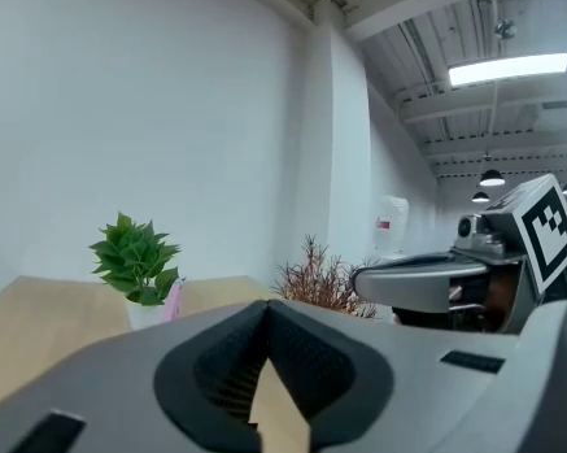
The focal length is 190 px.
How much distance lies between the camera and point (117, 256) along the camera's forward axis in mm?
361

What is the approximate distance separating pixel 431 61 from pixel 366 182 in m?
2.666

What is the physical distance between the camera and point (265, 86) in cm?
108.6

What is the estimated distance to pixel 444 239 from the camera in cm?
475.5

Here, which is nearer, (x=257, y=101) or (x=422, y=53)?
(x=257, y=101)

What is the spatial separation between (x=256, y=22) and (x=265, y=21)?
0.374 feet

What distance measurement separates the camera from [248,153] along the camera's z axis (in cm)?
106.2

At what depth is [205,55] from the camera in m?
0.796

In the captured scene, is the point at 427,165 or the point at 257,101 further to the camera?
the point at 427,165

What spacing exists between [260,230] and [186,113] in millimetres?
766

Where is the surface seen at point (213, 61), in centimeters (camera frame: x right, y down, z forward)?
(-38.7, -92.3, 83.2)

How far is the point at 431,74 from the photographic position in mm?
2254

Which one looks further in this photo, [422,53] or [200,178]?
[422,53]

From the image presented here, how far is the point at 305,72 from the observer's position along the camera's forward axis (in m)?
1.327

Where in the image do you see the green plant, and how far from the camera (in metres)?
[138, 257], 0.397 metres

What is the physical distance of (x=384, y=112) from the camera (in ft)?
8.551

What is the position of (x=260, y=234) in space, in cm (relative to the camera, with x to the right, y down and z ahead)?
(-14.0, 4.8, 117.5)

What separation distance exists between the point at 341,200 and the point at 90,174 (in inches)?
54.16
